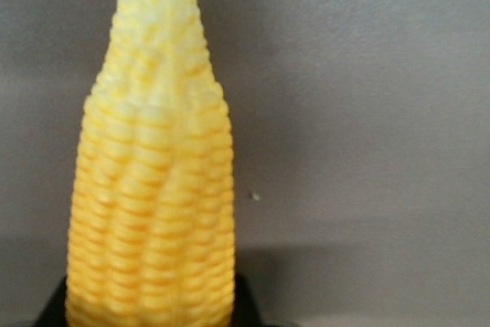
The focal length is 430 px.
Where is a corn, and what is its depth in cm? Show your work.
Position in the image: (149, 302)
Opposite edges: (76, 173), (232, 177)
Apparent span = sqrt((232 - 76)^2 + (177 - 173)^2) = 156 px
Real span: about 4.0 cm
Distance = focal length * real span / apparent span = 430 * 4.0 / 156 = 11.0 cm
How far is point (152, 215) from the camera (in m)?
0.103
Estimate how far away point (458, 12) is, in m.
0.119
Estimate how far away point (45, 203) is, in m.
0.147
